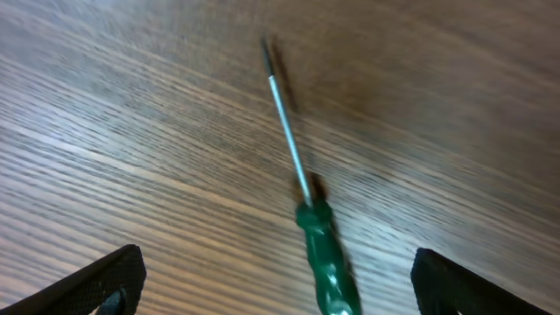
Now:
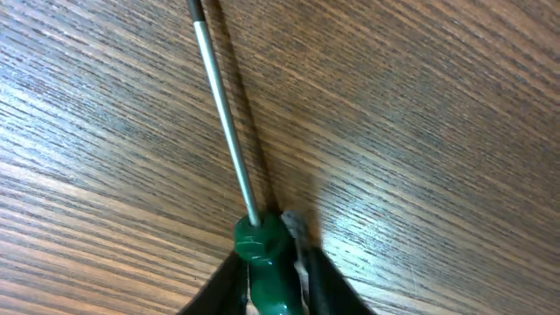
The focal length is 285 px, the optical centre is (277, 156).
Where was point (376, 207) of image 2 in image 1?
[398, 193]
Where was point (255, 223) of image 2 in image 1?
[310, 205]
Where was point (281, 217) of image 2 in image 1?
[326, 201]
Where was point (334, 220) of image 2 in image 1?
[366, 202]
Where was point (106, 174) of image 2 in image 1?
[206, 174]
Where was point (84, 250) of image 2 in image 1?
[188, 230]
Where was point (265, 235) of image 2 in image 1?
[318, 214]
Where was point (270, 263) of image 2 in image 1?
[323, 233]
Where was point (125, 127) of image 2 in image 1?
[221, 142]
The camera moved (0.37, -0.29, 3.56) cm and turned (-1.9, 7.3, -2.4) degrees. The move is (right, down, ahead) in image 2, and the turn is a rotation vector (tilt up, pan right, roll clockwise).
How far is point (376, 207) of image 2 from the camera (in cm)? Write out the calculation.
Same point in image 1: (398, 193)
Lens distortion: small
Corrected for the turn = (398, 193) rotated by (1.9, -7.3, 2.4) degrees = (355, 186)
Parallax in x = 355 - 376 = -21 px
Pixels from centre = 355 - 277 = 78 px
Depth = (focal length · move right - pixels from centre · move ahead) / parallax = (285 · 0.37 - 78 · 3.56) / (-21) = (105.45 - 277.68) / (-21) = -172.23 / (-21) = 8.2 cm
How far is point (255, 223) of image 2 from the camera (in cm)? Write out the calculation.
Same point in image 1: (310, 205)
Lens distortion: small
Corrected for the turn = (310, 205) rotated by (1.9, -7.3, 2.4) degrees = (272, 196)
Parallax in y = 196 - 223 = -27 px
Pixels from centre = 196 - 156 = 40 px
Depth = (focal length · move down - pixels from centre · move ahead) / parallax = (285 · (-0.29) - 40 · 3.56) / (-27) = (-82.65 - 142.4) / (-27) = -225.05 / (-27) = 8.3 cm
